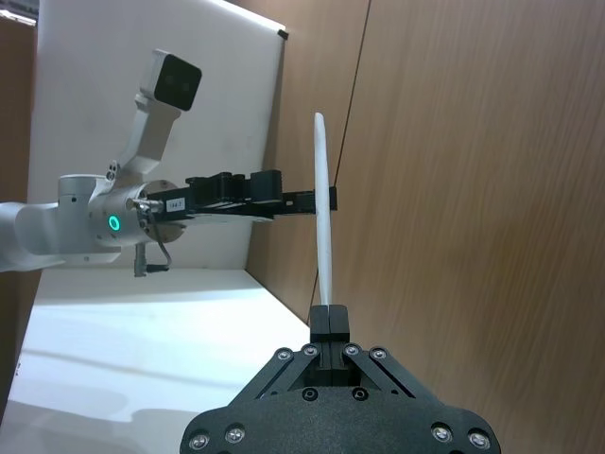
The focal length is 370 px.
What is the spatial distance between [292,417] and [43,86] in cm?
90.2

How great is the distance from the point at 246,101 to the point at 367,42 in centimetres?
38.2

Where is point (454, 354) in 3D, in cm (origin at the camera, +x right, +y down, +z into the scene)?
(20.4, 17.3, 50.3)

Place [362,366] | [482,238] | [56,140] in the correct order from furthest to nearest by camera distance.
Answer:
[56,140], [482,238], [362,366]

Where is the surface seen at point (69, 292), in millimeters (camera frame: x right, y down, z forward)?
(-474, 133, 743)

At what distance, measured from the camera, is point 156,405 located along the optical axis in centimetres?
48.5

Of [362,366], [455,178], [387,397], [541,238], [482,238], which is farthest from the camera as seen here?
[455,178]

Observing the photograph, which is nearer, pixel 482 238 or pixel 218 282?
pixel 482 238

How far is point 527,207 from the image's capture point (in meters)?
0.431

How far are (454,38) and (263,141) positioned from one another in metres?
0.588

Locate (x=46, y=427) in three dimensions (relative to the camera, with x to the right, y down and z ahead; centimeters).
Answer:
(-29.6, 23.1, 42.3)

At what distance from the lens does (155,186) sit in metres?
0.316

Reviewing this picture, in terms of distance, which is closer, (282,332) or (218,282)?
(282,332)

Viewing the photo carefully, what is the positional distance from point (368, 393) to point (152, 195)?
0.821ft

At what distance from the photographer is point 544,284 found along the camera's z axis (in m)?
0.412

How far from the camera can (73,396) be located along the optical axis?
1.558 ft

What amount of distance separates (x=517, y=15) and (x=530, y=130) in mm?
149

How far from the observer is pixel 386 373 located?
5.16 inches

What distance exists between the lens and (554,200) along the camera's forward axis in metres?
0.407

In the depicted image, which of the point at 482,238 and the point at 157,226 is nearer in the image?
the point at 157,226

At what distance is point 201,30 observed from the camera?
2.830 ft

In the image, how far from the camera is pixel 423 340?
1.803ft

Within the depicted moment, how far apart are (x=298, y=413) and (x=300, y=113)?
0.841 metres
